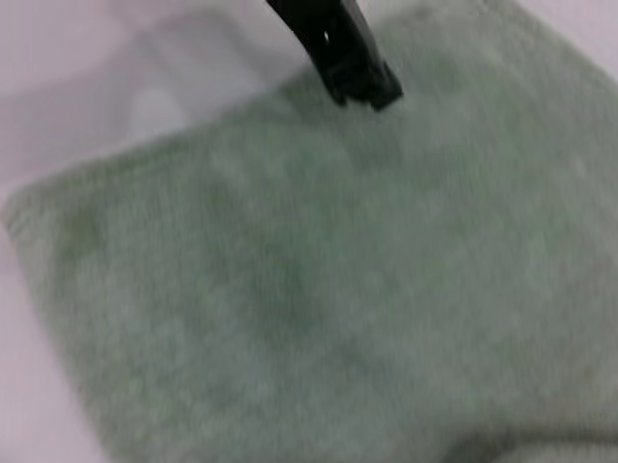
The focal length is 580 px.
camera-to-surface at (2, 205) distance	0.32 m
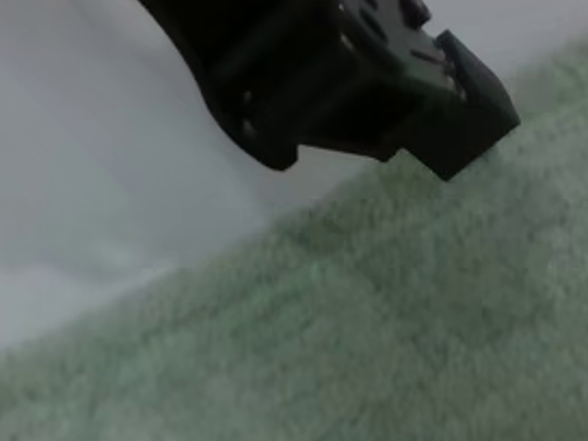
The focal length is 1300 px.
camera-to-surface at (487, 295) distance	0.27 m
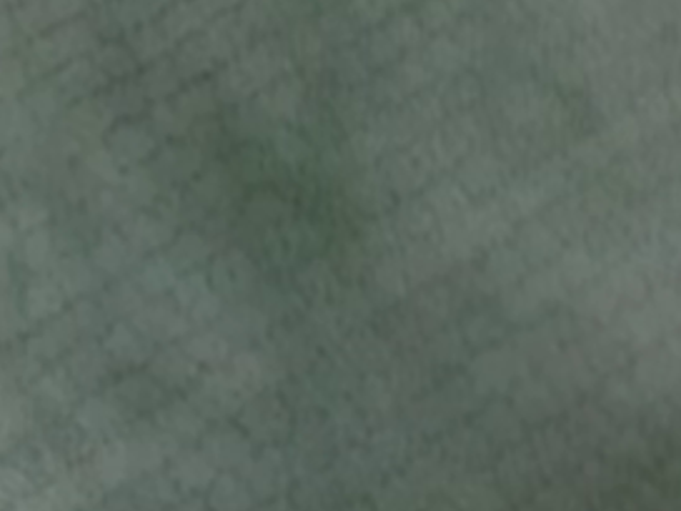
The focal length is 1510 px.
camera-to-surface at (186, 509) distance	0.28 m
